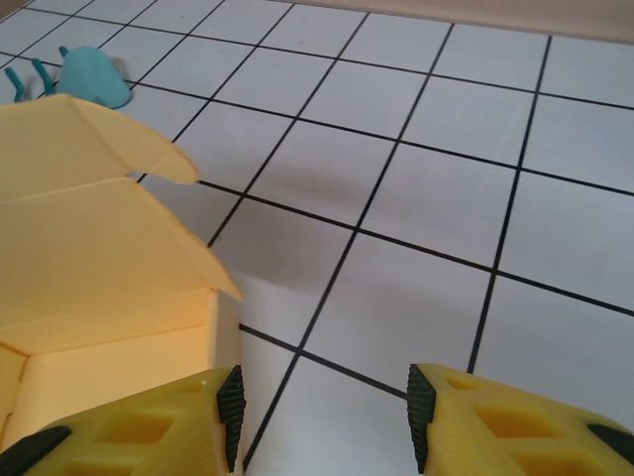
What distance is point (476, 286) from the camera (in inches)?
10.21

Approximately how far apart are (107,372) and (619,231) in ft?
1.180

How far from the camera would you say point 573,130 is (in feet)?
1.072

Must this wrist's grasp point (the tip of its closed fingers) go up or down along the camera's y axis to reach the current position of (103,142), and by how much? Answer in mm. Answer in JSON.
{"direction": "up", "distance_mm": 67}

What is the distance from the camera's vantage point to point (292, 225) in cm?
30.2

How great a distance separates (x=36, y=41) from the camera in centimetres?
50.9

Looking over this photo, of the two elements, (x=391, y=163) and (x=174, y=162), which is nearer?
(x=174, y=162)

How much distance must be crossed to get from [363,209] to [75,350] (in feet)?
0.740

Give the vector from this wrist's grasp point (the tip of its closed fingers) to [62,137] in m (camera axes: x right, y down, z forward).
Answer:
(-0.083, -0.068, 0.030)

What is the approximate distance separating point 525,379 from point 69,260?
0.252m

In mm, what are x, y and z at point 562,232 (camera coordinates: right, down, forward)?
(174, -7, 275)

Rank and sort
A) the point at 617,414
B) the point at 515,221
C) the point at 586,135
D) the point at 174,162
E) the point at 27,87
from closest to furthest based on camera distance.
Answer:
1. the point at 174,162
2. the point at 617,414
3. the point at 515,221
4. the point at 586,135
5. the point at 27,87

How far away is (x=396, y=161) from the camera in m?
0.328

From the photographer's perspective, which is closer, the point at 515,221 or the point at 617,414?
the point at 617,414

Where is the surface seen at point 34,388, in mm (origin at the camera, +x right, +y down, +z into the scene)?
(-183, 95, 251)

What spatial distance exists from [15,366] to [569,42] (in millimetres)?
554

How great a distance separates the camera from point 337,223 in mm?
299

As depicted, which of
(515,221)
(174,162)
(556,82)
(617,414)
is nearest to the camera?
(174,162)

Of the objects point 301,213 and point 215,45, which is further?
point 215,45

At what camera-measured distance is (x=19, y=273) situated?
187 mm

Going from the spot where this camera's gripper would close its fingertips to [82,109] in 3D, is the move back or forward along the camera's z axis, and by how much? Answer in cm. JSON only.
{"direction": "forward", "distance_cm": 2.2}

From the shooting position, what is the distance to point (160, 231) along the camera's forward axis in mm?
174

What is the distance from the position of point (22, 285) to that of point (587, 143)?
0.404m

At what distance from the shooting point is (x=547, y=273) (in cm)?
25.9

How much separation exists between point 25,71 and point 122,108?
172mm

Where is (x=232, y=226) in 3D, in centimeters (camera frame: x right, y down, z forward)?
(-6.6, -1.2, 30.7)

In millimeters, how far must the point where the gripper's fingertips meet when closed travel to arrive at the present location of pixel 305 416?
149
